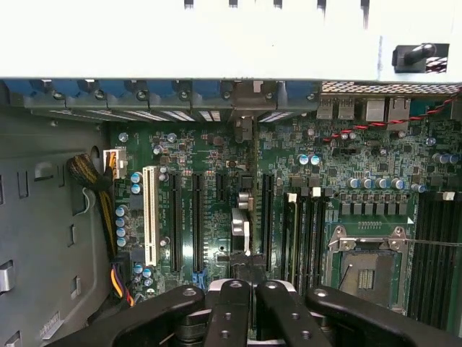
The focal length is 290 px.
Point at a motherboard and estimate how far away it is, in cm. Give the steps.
Location: (297, 204)
Opposite edges: (115, 190), (453, 213)
Size in pixels = √((453 − 115)² + (213 − 190)²) = 339 px
True size ≈ 30.7 cm
Distance from the camera = focal length × true size / size in pixels = 290 × 30.7 / 339 = 26.3 cm
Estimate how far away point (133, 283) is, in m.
0.257
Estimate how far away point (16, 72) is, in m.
0.095
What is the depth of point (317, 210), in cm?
25.1
